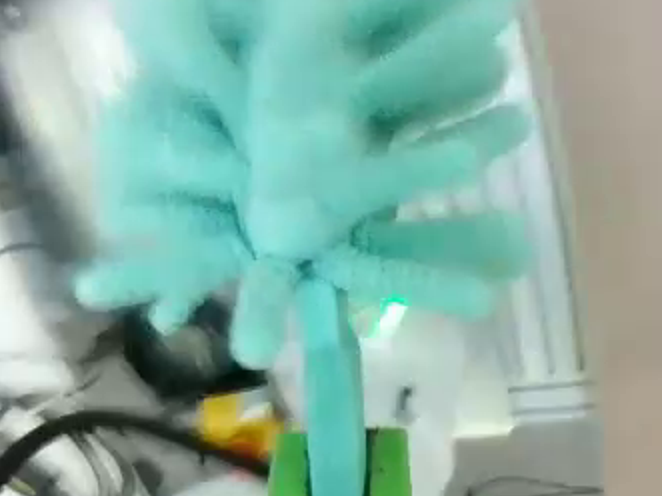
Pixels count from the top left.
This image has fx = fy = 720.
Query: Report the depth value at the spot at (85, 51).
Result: Approx. 0.642 meters.
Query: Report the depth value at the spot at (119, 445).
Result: Approx. 0.755 meters.
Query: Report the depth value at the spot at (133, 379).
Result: Approx. 0.752 meters.
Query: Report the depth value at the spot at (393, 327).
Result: Approx. 0.596 meters.
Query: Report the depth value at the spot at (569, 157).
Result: Approx. 0.433 meters.
